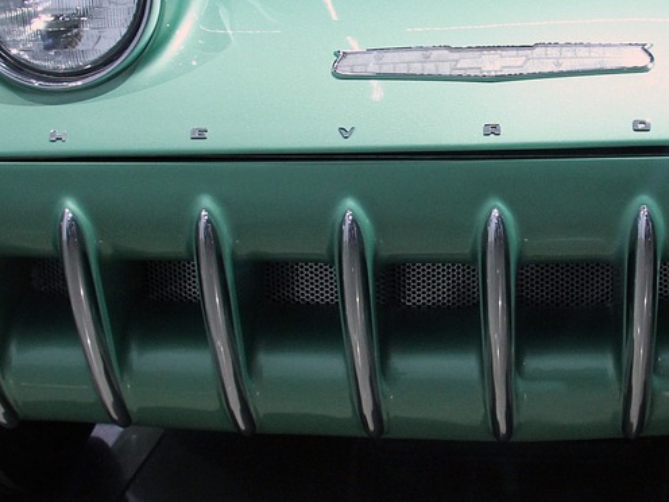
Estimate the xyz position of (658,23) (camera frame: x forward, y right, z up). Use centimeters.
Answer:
(120, 33, 23)

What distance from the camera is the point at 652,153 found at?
1140mm

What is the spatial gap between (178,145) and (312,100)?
14cm

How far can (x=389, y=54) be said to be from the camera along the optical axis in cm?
121

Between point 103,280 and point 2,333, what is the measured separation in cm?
15

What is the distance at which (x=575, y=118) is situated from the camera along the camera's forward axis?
1.15m

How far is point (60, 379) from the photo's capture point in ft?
4.51

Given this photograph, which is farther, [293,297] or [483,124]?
[293,297]

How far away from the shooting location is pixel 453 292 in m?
1.38

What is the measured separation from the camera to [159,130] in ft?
4.05

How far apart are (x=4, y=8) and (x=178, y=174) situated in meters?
0.27

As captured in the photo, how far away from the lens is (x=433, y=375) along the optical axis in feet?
4.22

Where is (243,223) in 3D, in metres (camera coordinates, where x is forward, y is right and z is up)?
(1.23, -0.09, 0.03)

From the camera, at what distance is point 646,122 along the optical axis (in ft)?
3.74

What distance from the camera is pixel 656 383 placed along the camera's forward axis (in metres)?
1.25

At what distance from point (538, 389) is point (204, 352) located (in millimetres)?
355

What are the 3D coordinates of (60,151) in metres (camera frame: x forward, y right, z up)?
(1.25, -0.27, 0.10)

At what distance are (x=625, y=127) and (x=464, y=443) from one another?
0.86 meters

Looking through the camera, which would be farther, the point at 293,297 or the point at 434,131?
the point at 293,297

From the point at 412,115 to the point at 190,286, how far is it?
1.27ft
